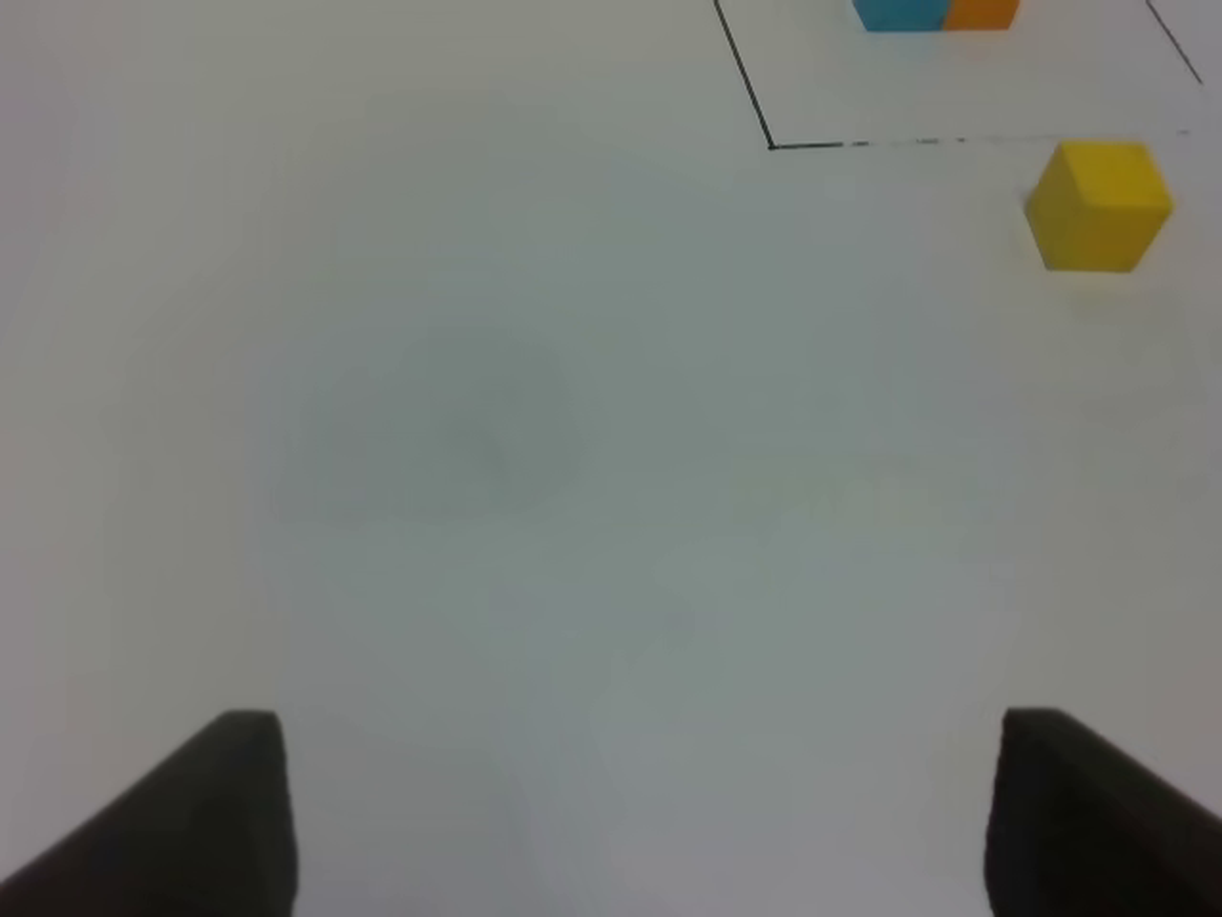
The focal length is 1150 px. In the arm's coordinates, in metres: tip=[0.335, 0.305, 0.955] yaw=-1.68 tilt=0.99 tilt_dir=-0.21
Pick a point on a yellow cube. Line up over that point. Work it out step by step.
Yellow cube: at (1100, 205)
Going straight down, the gripper lands: below the image
Gap right in the image ~ 0.227 m
Gap up in the image ~ 0.307 m
Image right, in the arm's axes = (cos(yaw), sin(yaw)) = (cos(-1.68), sin(-1.68)) = (-0.109, -0.994)
Image up, in the arm's axes = (-sin(yaw), cos(yaw)) = (0.994, -0.109)
Move = gap right * image right + gap up * image up = 0.227 * (-0.109, -0.994) + 0.307 * (0.994, -0.109) = (0.280, -0.259) m
New position = tip + move = (0.335, 0.305) + (0.280, -0.259) = (0.615, 0.046) m
Distance to move = sqrt(0.280**2 + (-0.259)**2) = 0.381 m
Lined up to begin with (within 0.02 m)? 0.381 >= 0.02, so no
